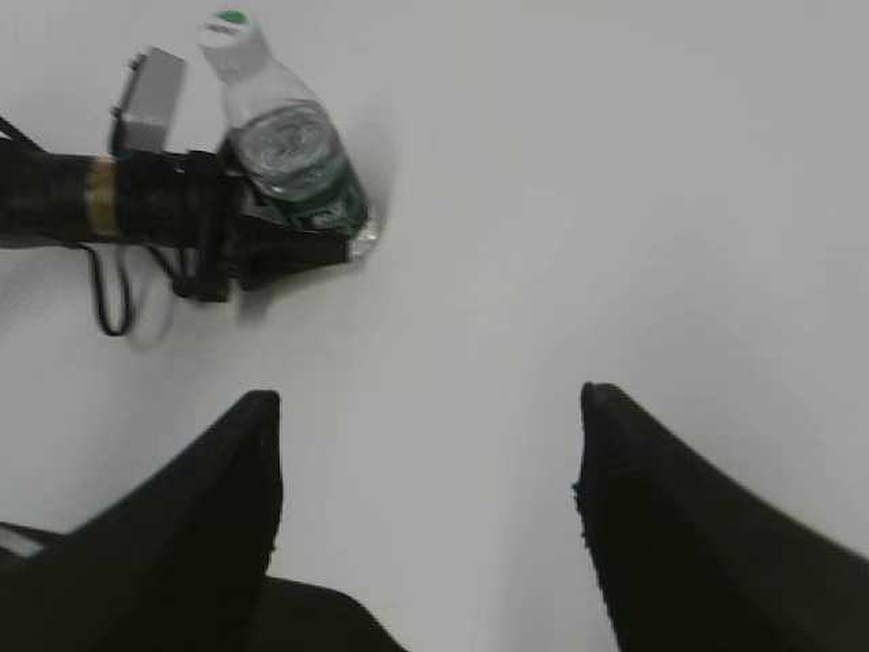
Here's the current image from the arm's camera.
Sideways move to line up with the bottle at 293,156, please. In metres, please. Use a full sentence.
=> Relative to the jaws, the side-to-side position of the bottle at 293,156 is 0.072m left.
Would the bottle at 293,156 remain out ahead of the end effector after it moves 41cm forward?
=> No
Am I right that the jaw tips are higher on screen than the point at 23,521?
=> Yes.
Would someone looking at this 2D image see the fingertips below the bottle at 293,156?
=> Yes.
